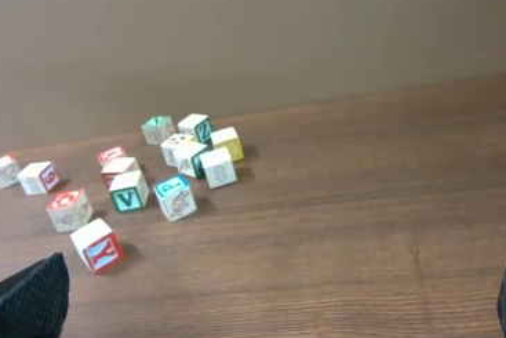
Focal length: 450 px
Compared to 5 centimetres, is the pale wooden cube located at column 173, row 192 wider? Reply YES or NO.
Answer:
NO
